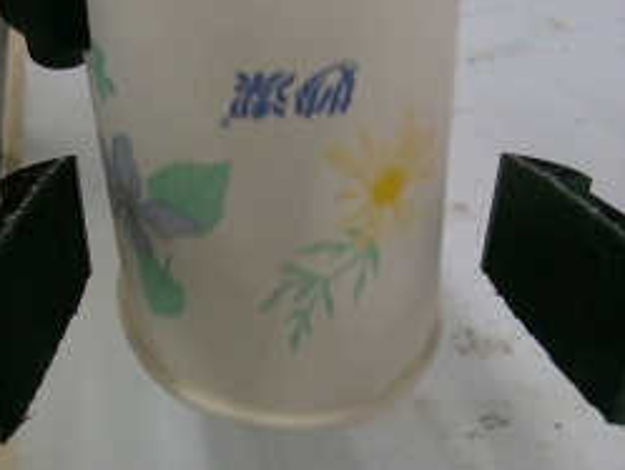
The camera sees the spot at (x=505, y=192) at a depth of 10.8 centimeters.
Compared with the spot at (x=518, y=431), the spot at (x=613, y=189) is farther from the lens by 8.8 centimeters.
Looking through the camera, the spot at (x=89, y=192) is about 28.0 centimeters away.
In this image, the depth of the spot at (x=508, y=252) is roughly 10.9 centimeters.
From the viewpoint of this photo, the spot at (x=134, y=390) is 20.0 centimeters away.
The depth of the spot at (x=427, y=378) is 20.8 centimeters.
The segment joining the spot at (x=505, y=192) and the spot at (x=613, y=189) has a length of 20.6 centimeters.
